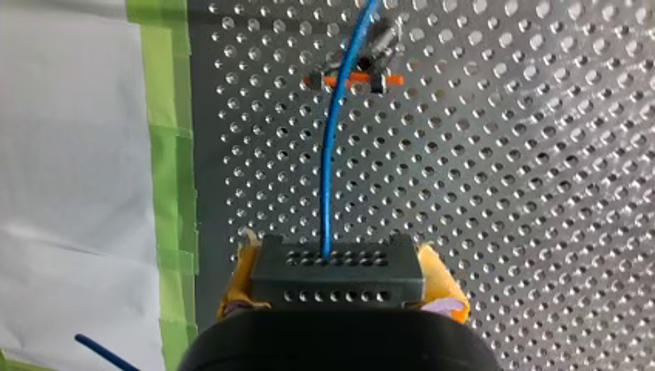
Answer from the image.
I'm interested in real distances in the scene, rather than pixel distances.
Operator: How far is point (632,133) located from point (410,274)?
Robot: 28.8 centimeters
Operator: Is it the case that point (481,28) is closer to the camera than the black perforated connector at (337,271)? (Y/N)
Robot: N
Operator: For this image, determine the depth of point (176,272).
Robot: 46.7 centimeters
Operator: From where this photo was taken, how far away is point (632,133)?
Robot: 32.4 centimeters
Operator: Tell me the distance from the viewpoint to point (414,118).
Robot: 35.0 centimeters
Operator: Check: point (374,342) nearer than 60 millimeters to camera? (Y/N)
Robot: N
